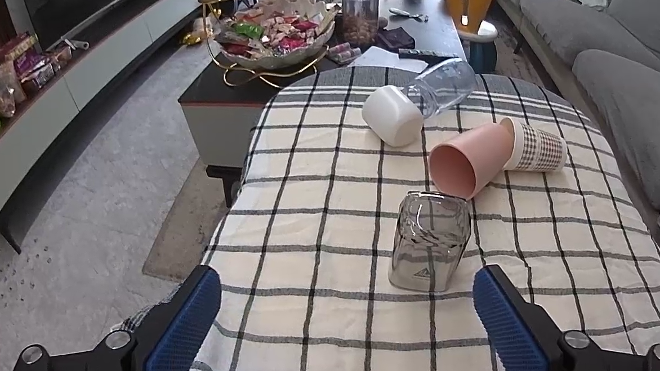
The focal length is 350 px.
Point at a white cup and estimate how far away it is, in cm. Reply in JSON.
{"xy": [389, 111], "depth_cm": 43.7}
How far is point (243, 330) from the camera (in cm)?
29.0
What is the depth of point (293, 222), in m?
0.384
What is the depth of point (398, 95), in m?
0.445
